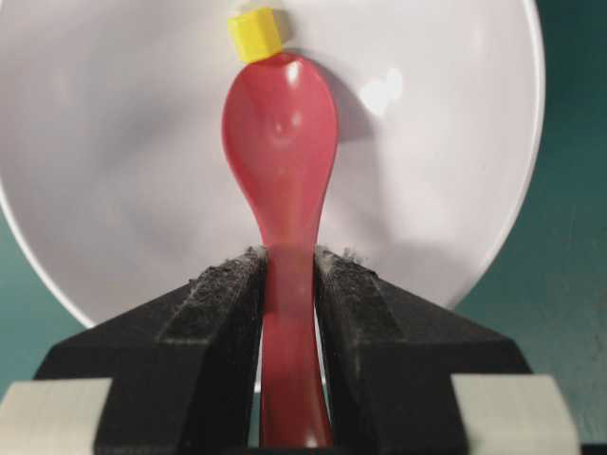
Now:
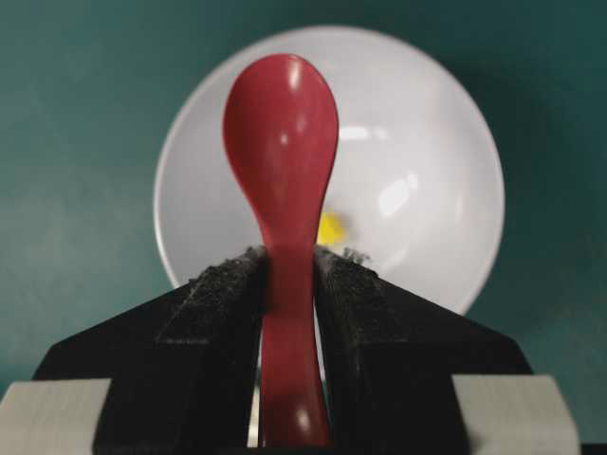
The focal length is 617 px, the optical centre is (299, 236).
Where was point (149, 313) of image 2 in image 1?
on the gripper
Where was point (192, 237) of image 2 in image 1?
[25, 120]
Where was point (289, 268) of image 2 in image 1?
moved
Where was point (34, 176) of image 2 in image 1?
out of view
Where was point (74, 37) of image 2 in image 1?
out of view
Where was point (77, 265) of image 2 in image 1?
out of view
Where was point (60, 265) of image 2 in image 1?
out of view
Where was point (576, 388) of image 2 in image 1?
[585, 364]
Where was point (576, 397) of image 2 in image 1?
[582, 376]
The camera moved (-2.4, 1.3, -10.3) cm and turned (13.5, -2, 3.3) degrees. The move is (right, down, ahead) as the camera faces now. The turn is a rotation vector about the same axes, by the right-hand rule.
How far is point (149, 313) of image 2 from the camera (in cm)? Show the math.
Same point in image 1: it moves with the camera, so can't triangulate
Depth ~ 10.1 cm
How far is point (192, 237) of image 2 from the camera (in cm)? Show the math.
Same point in image 1: (25, 120)
Lens distortion: small
Corrected for the turn = (25, 120) rotated by (-13.5, 2, -3.3) degrees = (52, 282)
Shift in x = 52 - 192 = -140 px
Pixels from centre = 52 - 299 = -247 px
Depth = (focal length * move right - pixels from centre * move ahead) / shift = (617 * (-2.4) - (-247) * (-10.3)) / (-140) = (-1480.8 - 2544.1) / (-140) = -4024.9 / (-140) = 28.7 cm
